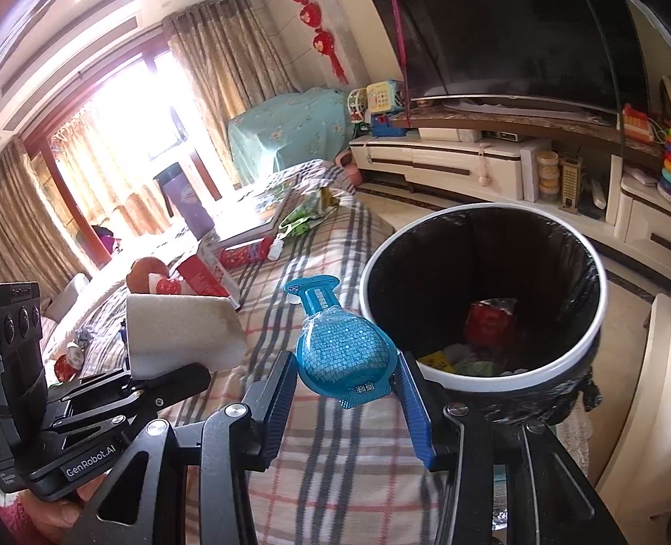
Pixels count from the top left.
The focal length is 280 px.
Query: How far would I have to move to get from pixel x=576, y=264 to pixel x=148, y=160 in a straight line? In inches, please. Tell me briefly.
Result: Roughly 162.6 inches.
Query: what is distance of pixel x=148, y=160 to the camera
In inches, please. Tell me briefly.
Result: Close to 112.9 inches.
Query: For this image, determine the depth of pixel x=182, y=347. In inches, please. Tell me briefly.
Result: Maybe 5.4 inches.
